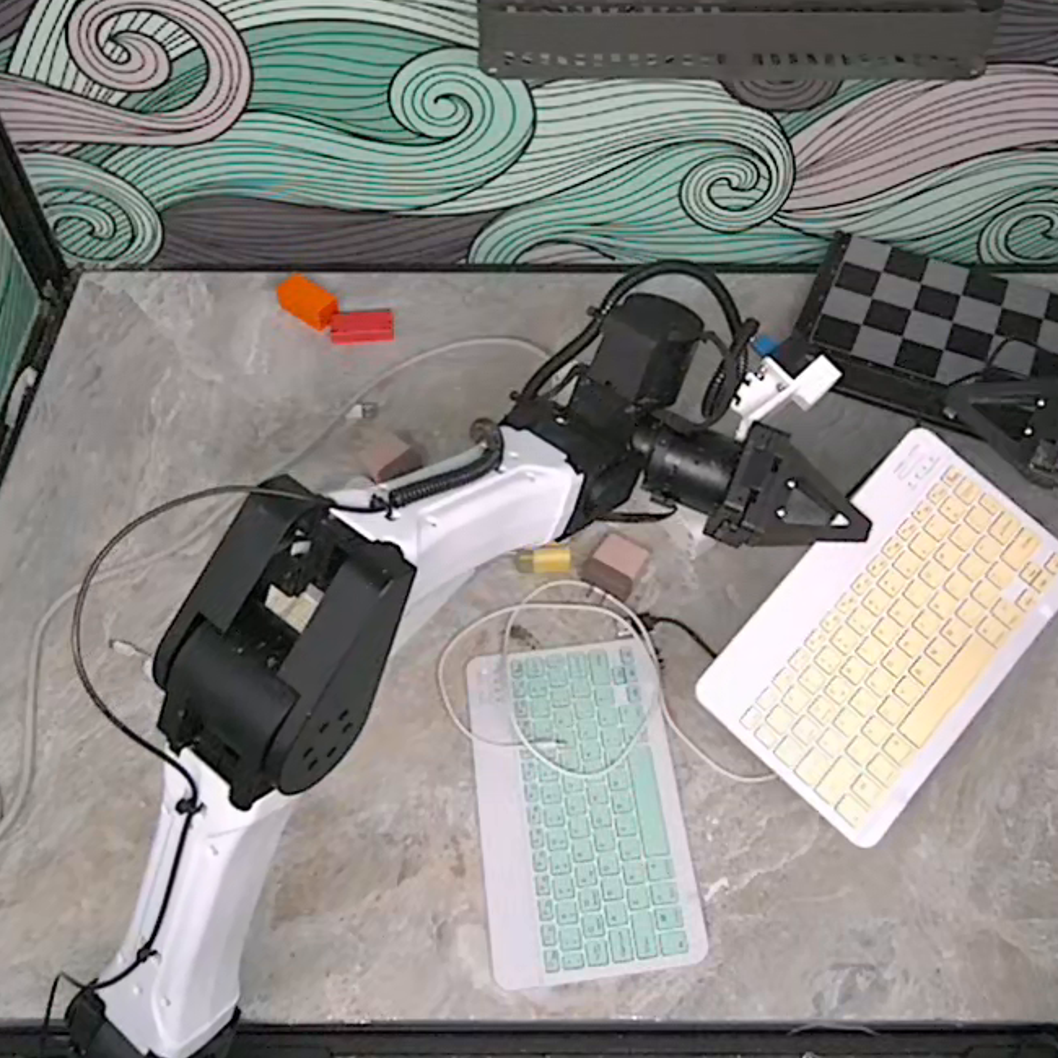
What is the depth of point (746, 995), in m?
0.799
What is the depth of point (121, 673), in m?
0.950
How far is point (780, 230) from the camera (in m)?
1.255
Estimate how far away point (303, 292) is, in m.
1.217
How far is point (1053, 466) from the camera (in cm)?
75.1
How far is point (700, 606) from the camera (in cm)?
98.8
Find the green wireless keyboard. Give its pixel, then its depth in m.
(593, 868), 0.850 m
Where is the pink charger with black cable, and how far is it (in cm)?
(616, 565), 99.3 cm
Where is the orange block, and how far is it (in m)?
(300, 295), 1.210 m
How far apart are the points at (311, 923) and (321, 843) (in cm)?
5.6
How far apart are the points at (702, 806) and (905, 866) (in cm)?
15.0
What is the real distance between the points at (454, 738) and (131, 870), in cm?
24.7
